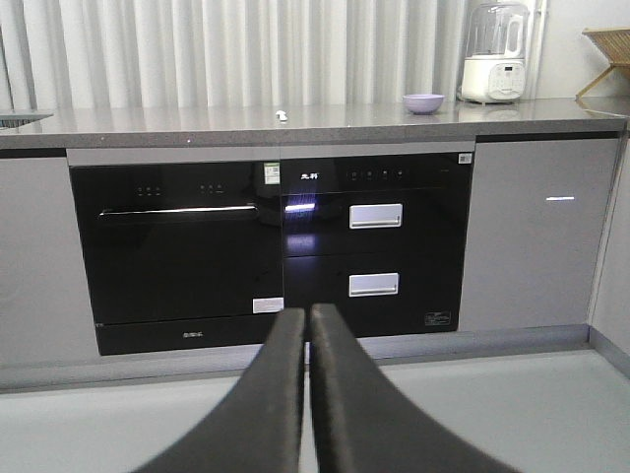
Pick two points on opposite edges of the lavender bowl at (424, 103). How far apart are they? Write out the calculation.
Actual size ≈ 11.7 cm
Opposite edges: (404, 103), (441, 103)
Size in pixels = 441 - 404 = 37 px
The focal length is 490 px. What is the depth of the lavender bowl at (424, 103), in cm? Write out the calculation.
Distance from the camera = focal length · actual size / size in pixels = 490 · 11.7 / 37 = 154.9 cm
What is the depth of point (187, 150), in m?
1.36
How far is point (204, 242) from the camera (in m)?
1.45
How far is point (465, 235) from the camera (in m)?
1.54
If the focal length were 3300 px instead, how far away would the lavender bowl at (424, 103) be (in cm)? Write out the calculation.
Distance from the camera = focal length · actual size / size in pixels = 3300 · 11.7 / 37 = 1043.5 cm
